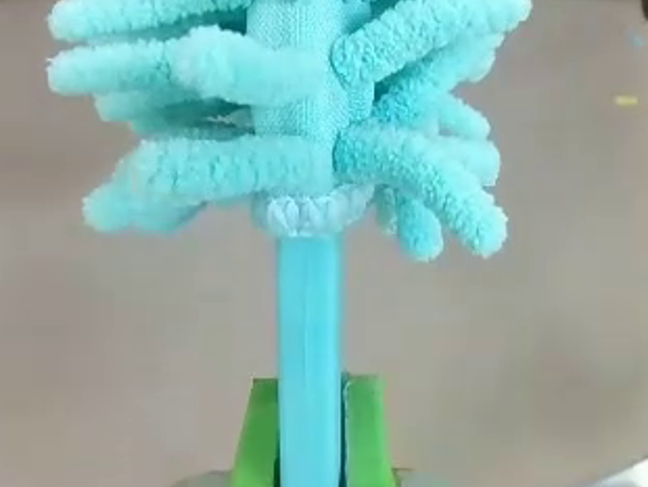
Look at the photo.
1. Is point column 233, row 237 nearer the camera than point column 542, row 442 is? True or false?
True.
2. From this vantage point, how far off is point column 320, row 97 (millimeters)?
About 96 mm.
3. Quick check: how far is point column 542, row 442 from point column 320, row 97 (millimeters)?
About 613 mm.
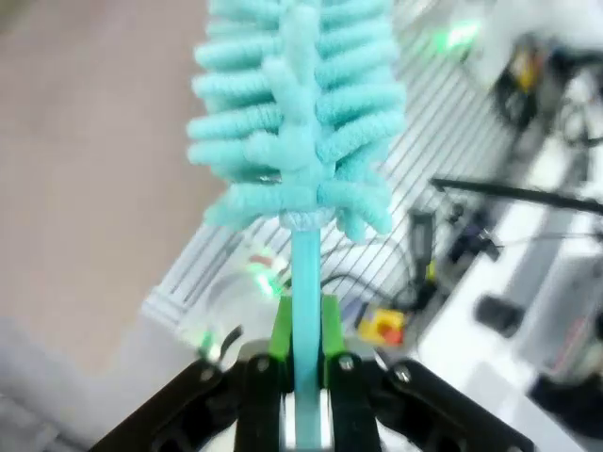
4. Is point column 258, row 59 nearer the camera than point column 28, row 375 is? True or false?
True.
5. From this vantage point, how far off is point column 489, row 218 (millimeters)?
About 716 mm.
6. Quick check: how far is point column 258, row 59 from point column 205, row 395 (millimeters)?
About 103 mm.
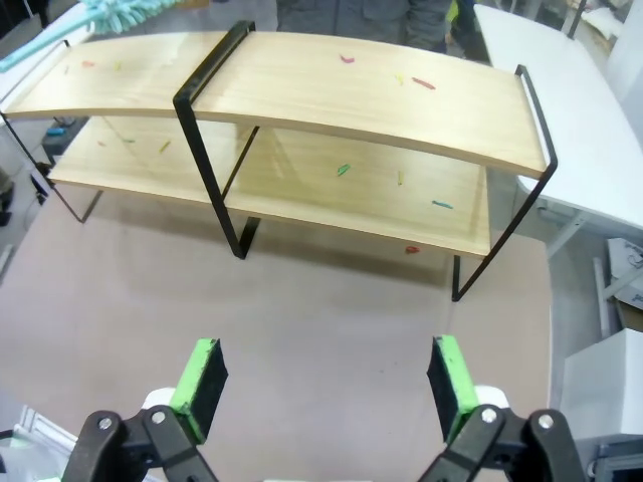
7. Is point column 214, row 58 nearer the camera than point column 30, row 76 is? True or false?
True.
8. From this vantage point, how far off is point column 177, row 430 (millimeters)?
About 82 mm.
9. Quick check: how far is point column 231, row 172 from point column 177, row 430 (millimeters)?
About 516 mm.
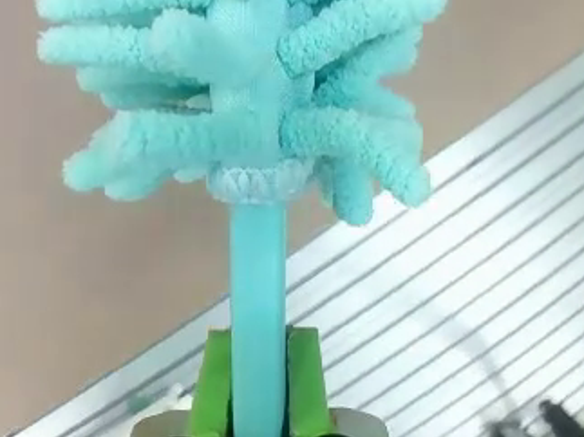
10. Is point column 152, row 94 nearer the camera than point column 456, row 278 is? True or false?
True.
11. From this vantage point, how far off is point column 474, row 396 (millimeters)?
About 667 mm.
12. Quick check: how far is point column 423, row 107 from point column 362, row 203 (millimeters)?
About 336 mm.
